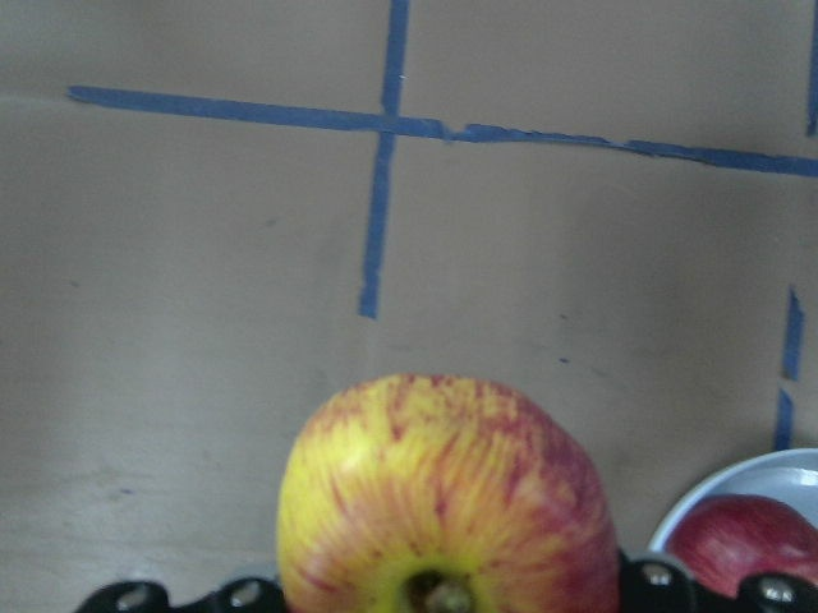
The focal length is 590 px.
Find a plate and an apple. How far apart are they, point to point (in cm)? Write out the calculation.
Plate: at (782, 475), depth ~ 31.5 cm
Apple: at (436, 494), depth ~ 9.3 cm
Gap across the image ~ 20.3 cm
Depth gap = 31.5 - 9.3 = 22.2 cm
Total distance = sqrt(gap across the image**2 + depth gap**2) = sqrt(20.3**2 + 22.2**2) = 30.1 cm
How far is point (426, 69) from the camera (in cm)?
31.3
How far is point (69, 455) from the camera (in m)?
0.306
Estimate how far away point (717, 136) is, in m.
0.321
